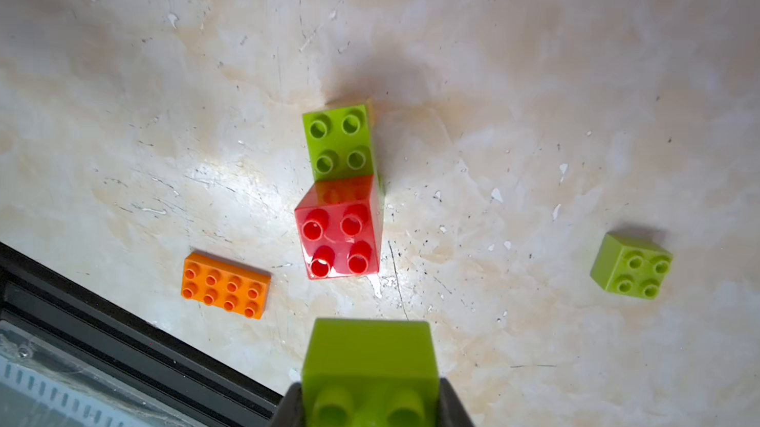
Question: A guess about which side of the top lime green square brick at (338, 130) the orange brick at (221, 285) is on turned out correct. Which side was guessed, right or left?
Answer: Left

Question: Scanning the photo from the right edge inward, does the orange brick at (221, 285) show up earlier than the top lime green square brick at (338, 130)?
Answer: No

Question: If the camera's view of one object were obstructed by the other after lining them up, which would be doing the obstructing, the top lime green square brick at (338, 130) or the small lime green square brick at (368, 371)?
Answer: The small lime green square brick

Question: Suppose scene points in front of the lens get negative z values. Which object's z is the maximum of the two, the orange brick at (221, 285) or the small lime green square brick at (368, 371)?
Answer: The small lime green square brick

